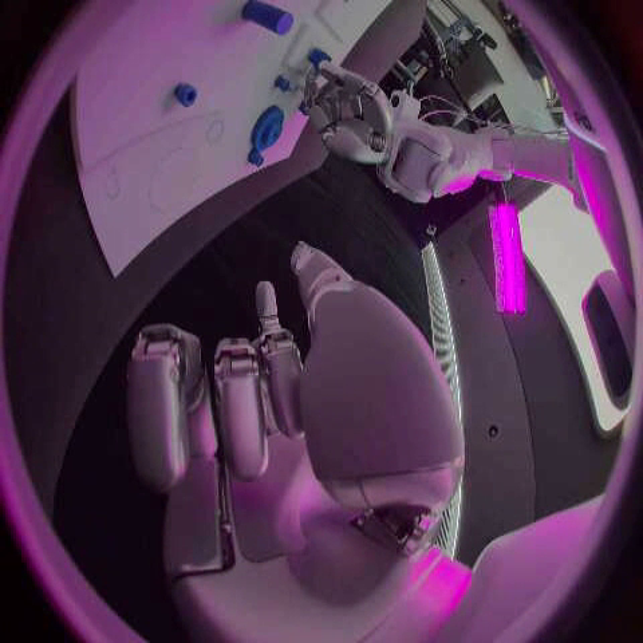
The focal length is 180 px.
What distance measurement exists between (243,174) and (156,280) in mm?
192

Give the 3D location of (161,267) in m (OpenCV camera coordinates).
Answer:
(-0.226, -0.063, 0.205)

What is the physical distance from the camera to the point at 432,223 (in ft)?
7.878

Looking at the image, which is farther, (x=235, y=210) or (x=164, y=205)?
(x=235, y=210)

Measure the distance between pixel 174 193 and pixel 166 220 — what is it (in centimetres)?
3.0

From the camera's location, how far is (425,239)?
257.8 cm

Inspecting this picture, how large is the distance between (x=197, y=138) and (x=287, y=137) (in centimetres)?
22.2

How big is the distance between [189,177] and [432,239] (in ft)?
10.810

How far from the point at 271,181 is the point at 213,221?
18.6 cm

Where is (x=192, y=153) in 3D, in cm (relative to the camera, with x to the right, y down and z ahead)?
(-12.6, -13.8, 12.9)

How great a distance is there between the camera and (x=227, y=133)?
5.98 inches

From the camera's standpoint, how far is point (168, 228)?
0.176 meters

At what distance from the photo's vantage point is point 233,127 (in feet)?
0.507

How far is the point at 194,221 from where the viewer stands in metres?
0.225

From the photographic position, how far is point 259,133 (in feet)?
0.622

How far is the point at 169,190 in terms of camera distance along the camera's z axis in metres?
0.134

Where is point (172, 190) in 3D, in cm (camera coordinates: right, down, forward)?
(-15.3, -11.1, 13.8)

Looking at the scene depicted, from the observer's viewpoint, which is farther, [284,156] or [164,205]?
[284,156]

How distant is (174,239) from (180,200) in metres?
0.064

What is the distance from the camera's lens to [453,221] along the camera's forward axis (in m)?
2.252
